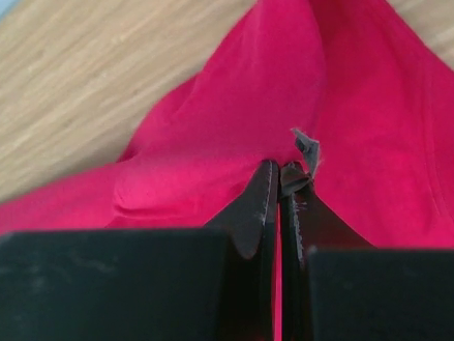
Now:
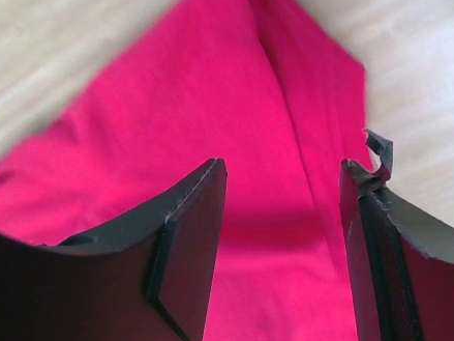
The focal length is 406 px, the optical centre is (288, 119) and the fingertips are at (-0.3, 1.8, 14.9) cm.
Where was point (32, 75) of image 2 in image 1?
[169, 75]
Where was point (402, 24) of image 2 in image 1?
out of view
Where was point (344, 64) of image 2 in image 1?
[440, 72]
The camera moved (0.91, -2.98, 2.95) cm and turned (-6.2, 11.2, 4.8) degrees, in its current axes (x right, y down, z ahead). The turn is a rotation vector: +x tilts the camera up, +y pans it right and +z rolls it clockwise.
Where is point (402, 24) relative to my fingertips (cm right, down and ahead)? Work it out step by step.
Same point in image 1: out of view, so can't triangulate
Depth ≈ 21.5 cm
Right of the camera = (x - centre x) × depth / focal length = (402 - 288) × 21.5 / 406 = 6.0 cm
Down from the camera = (y - centre y) × depth / focal length = (24 - 119) × 21.5 / 406 = -5.0 cm
From the fingertips = (right, down, depth) - fingertips = (6.0, -5.0, 21.5) - (-0.3, 1.8, 14.9) = (6.3, -6.8, 6.6) cm
Would the fingertips close on that exact spot? no
